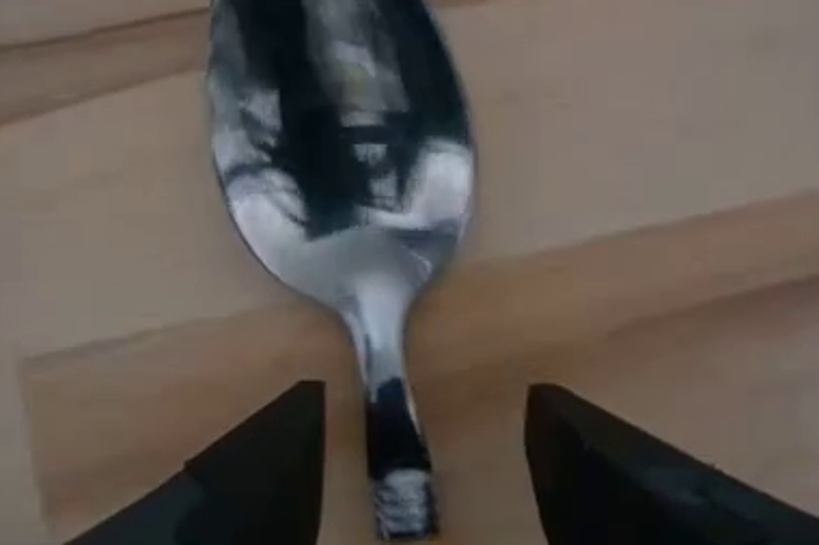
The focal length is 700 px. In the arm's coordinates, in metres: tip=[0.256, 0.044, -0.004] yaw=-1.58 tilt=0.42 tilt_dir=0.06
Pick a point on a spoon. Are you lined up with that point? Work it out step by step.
Spoon: pixel (345, 158)
Where the gripper would land: (436, 418)
Offset right in the image ≈ -0.012 m
Offset up in the image ≈ 0.038 m
Image right, in the arm's axes = (cos(yaw), sin(yaw)) = (cos(-1.58), sin(-1.58)) = (-0.009, -1.000)
Image up, in the arm's axes = (-sin(yaw), cos(yaw)) = (1.000, -0.009)
Move = offset right * image right + offset up * image up = -0.012 * (-0.009, -1.000) + 0.038 * (1.000, -0.009) = (0.038, 0.012) m
Target = tip + move = (0.256, 0.044) + (0.038, 0.012) = (0.294, 0.056) m
Distance to move = sqrt(0.038^2 + 0.012^2) = 0.040 m
Lined up (within 0.02 m)? 0.040 >= 0.02, so no
